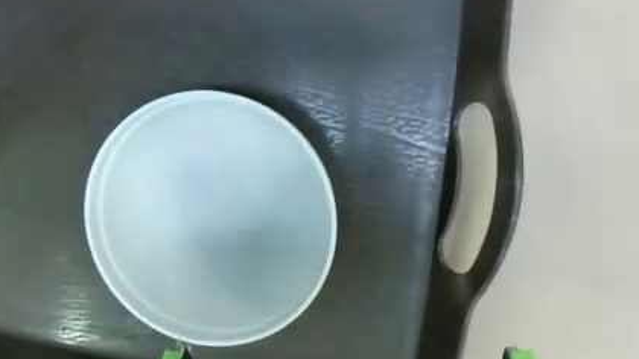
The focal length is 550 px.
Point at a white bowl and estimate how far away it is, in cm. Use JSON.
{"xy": [210, 236], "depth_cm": 27.6}
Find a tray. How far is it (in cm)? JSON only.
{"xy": [306, 6], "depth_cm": 26.4}
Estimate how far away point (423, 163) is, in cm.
27.6
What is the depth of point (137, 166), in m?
0.247
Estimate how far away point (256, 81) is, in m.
0.273
